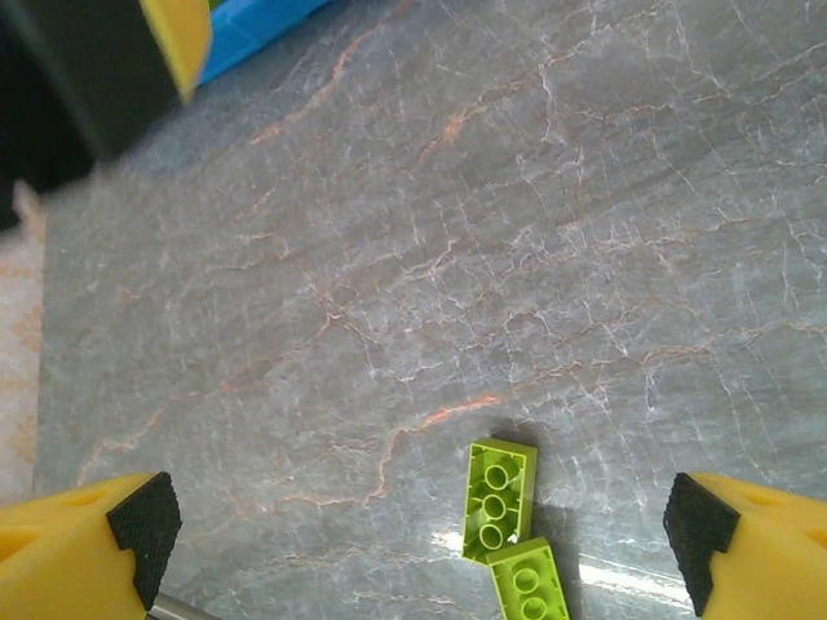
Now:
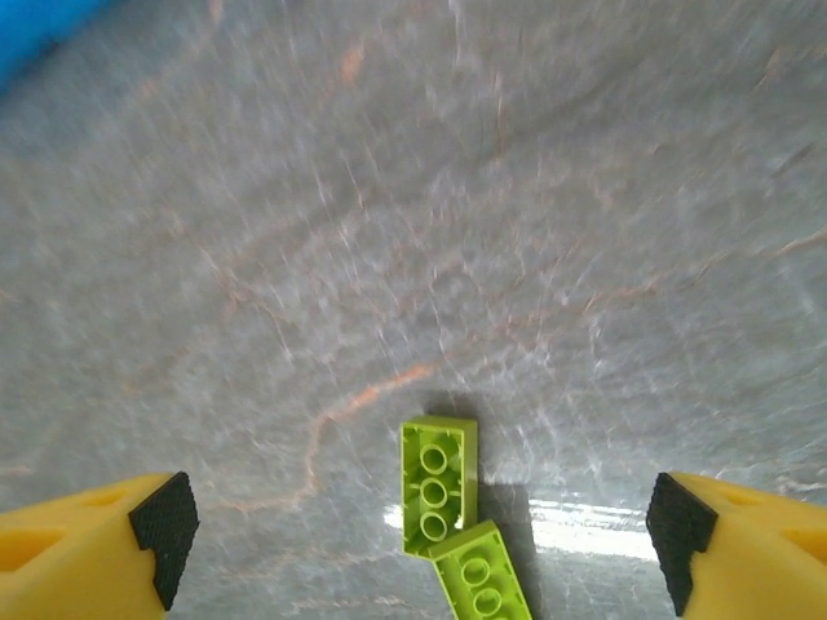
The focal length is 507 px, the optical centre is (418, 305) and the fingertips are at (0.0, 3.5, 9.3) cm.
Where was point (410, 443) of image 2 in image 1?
[477, 460]
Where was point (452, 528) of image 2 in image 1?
[507, 540]
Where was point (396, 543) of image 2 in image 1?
[453, 548]
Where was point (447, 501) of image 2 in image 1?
[505, 516]
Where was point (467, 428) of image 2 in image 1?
[528, 453]
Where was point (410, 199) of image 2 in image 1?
[494, 249]
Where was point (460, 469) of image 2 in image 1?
[519, 489]
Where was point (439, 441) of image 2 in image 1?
[503, 462]
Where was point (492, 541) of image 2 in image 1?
[543, 556]
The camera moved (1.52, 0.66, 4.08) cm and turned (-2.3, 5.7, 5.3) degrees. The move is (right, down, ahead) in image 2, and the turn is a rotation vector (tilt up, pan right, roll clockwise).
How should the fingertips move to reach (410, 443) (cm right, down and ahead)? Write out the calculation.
Match in image 1: (477, 460)
Lens distortion: small
Corrected for the turn = (477, 460) rotated by (2.3, -5.7, -5.3) degrees = (439, 433)
Parallax in x = 439 − 410 = 29 px
Pixels from centre = 439 − 418 = 21 px
Depth = (focal length × move right − pixels from centre × move ahead) ÷ parallax = (507 × 1.52 − 21 × 4.08) ÷ 29 = (770.64 − 85.68) ÷ 29 = 684.96 ÷ 29 = 23.6 cm
Right of the camera = (x − centre x) × depth ÷ focal length = (410 − 418) × 23.6 ÷ 507 = -0.4 cm
Down from the camera = (y − centre y) × depth ÷ focal length = (443 − 305) × 23.6 ÷ 507 = 6.4 cm
Offset = (right, down, depth) − fingertips = (-0.4, 6.4, 23.6) − (0.0, 3.5, 9.3) = (-0.4, 2.9, 14.3) cm
Would closing now pinch that exact spot? no
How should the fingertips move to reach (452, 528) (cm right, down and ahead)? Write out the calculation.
Match in image 1: (507, 540)
Lens distortion: small
Corrected for the turn = (507, 540) rotated by (2.3, -5.7, -5.3) degrees = (474, 506)
Parallax in x = 474 − 452 = 22 px
Pixels from centre = 474 − 418 = 56 px
Depth = (focal length × move right − pixels from centre × move ahead) ÷ parallax = (507 × 1.52 − 56 × 4.08) ÷ 22 = (770.64 − 228.48) ÷ 22 = 542.16 ÷ 22 = 24.6 cm
Right of the camera = (x − centre x) × depth ÷ focal length = (452 − 418) × 24.6 ÷ 507 = 1.6 cm
Down from the camera = (y − centre y) × depth ÷ focal length = (528 − 305) × 24.6 ÷ 507 = 10.8 cm
Offset = (right, down, depth) − fingertips = (1.6, 10.8, 24.6) − (0.0, 3.5, 9.3) = (1.6, 7.3, 15.3) cm
Would closing now pinch that exact spot? no
